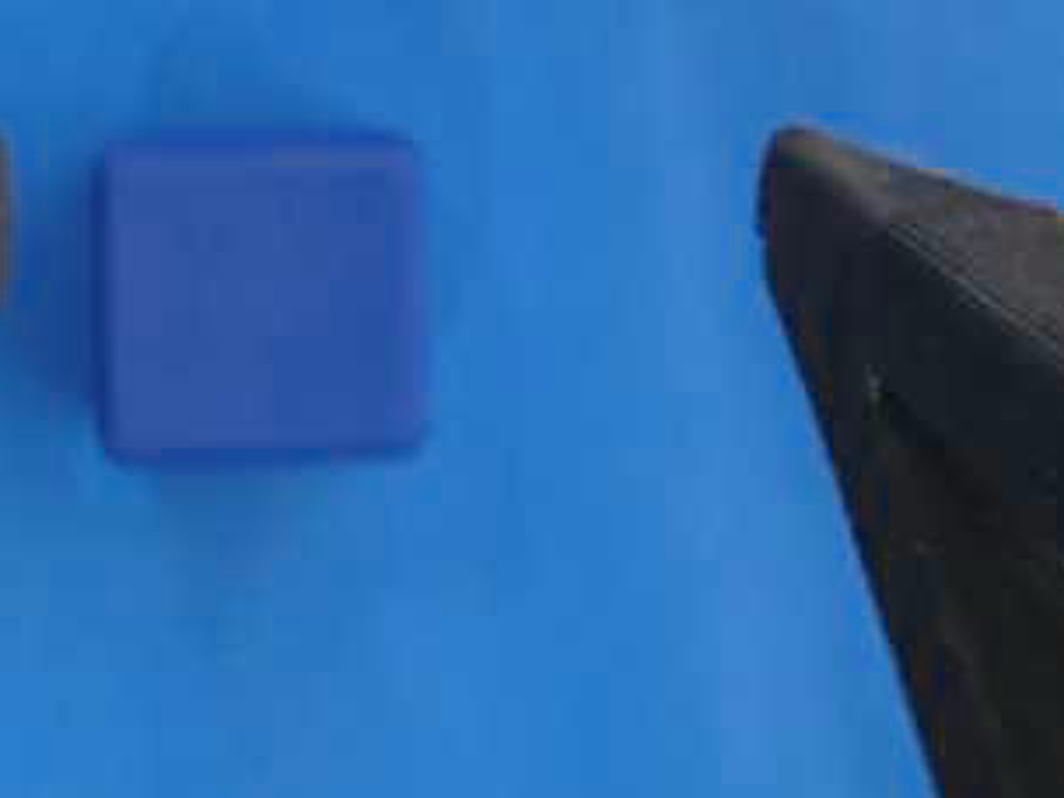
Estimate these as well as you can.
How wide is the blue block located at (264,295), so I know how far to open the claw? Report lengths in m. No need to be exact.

about 0.04 meters

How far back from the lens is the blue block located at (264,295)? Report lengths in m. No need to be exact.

about 0.27 meters

